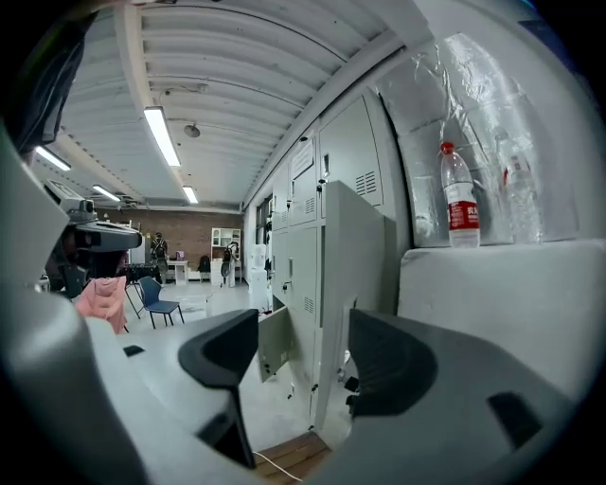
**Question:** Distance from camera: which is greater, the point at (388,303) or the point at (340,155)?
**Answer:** The point at (340,155)

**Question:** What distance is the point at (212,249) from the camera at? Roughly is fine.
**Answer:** 4.3 m

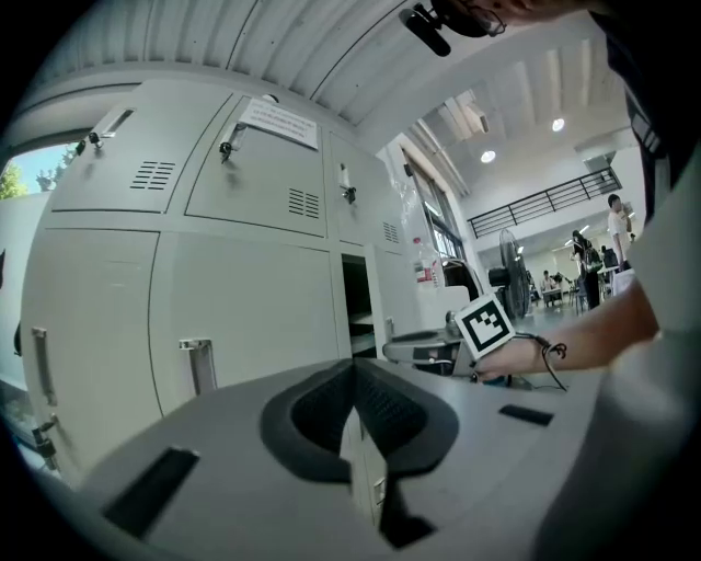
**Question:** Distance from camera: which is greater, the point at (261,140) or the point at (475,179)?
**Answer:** The point at (475,179)

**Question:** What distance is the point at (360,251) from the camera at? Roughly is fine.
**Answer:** 0.4 m

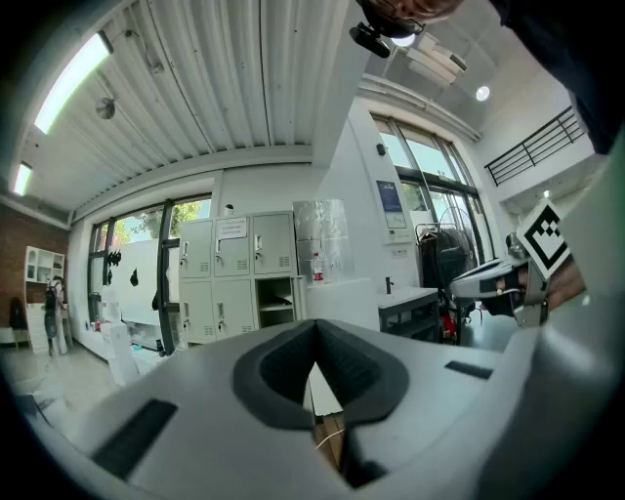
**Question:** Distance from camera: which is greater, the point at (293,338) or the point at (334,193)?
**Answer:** The point at (334,193)

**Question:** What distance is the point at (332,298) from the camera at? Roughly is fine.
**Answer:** 0.9 m

